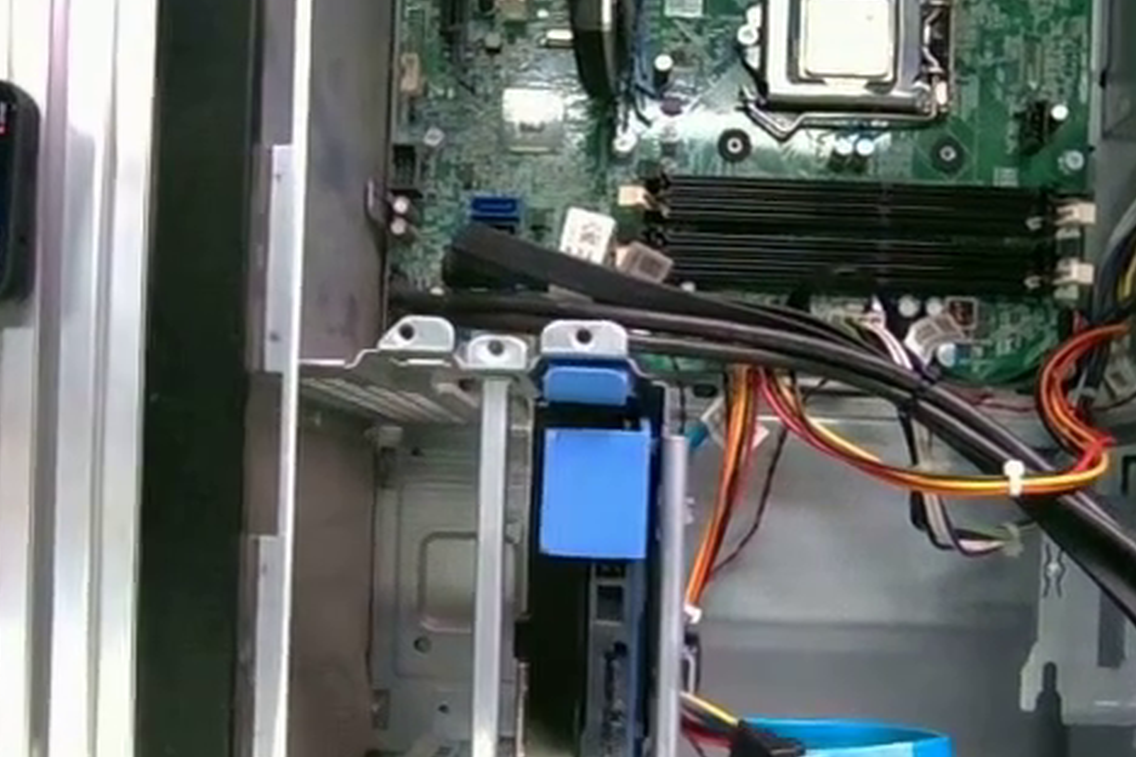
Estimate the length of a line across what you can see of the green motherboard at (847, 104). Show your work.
Real size ≈ 24.5 cm
Edge pixels: (396, 104), (1091, 104)
Size in pixels = 1091 - 396 = 695 px
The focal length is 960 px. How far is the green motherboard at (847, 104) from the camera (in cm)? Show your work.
Distance = focal length × real size / size in pixels = 960 × 24.5 / 695 = 33.8 cm
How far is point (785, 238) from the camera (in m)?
0.332
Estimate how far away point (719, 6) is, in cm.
33.5
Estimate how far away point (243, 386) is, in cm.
18.1
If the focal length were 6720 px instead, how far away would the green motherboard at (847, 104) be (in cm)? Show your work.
Distance = focal length × real size / size in pixels = 6720 × 24.5 / 695 = 236.9 cm
